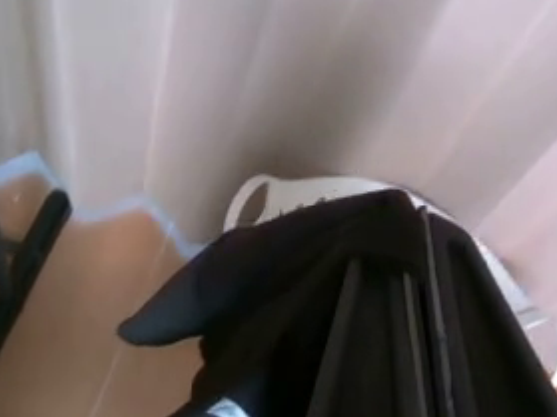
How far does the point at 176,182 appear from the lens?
108.4 centimetres

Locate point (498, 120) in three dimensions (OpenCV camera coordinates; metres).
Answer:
(0.270, -0.108, 0.784)

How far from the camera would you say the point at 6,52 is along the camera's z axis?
0.976 metres

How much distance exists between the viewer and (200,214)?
1077 millimetres

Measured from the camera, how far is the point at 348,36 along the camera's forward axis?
767 mm

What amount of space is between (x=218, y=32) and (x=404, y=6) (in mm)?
224

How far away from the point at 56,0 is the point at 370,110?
374 millimetres

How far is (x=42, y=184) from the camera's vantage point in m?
1.188

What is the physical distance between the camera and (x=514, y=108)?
760 millimetres

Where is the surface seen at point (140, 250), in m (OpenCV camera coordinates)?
(-0.233, 0.075, 1.171)

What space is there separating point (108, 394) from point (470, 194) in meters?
0.624

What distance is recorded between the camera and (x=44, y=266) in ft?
3.649

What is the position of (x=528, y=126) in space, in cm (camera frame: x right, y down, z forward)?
(30.2, -9.9, 76.7)

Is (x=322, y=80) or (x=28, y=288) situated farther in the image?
(x=28, y=288)

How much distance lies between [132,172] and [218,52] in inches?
14.56

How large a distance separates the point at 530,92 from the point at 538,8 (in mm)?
112

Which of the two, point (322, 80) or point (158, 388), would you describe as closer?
point (322, 80)

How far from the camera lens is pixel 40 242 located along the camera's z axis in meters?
1.107

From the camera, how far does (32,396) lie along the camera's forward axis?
1.000 meters
